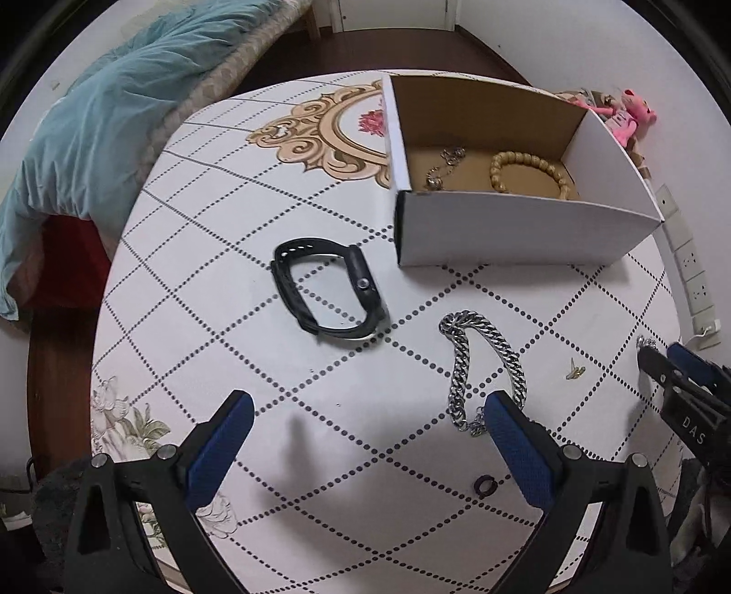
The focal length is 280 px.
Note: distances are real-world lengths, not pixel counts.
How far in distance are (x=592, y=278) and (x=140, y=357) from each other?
0.35m

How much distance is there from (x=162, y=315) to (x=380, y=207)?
0.606 feet

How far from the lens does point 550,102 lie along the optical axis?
0.14 metres

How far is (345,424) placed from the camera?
0.479 feet

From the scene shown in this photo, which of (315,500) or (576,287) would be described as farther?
(576,287)

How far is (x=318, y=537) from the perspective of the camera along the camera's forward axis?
0.408 feet

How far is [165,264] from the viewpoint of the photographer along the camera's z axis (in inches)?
7.46

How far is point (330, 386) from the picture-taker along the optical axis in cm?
15.3

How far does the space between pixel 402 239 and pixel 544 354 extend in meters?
0.11

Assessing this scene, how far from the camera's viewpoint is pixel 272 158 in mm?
215

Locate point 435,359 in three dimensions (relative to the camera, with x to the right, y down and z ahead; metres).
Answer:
(0.038, 0.027, 0.154)

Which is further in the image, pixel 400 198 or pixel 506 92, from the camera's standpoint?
pixel 506 92

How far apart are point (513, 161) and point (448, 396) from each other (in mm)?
198

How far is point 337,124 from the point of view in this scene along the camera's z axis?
22.4 centimetres

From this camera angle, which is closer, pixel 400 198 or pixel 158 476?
pixel 158 476

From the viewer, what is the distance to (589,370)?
0.14m

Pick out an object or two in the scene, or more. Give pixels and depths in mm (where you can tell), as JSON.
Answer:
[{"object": "blue blanket", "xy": [105, 114]}, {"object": "small gold earring", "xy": [574, 371], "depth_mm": 142}, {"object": "thin silver chain", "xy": [435, 182]}, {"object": "small black ring", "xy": [485, 483]}, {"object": "wooden bead bracelet", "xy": [530, 176]}, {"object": "white cardboard box", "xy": [516, 229], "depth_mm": 127}]

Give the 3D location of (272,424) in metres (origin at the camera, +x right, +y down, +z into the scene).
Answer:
(-0.055, 0.066, 0.148)
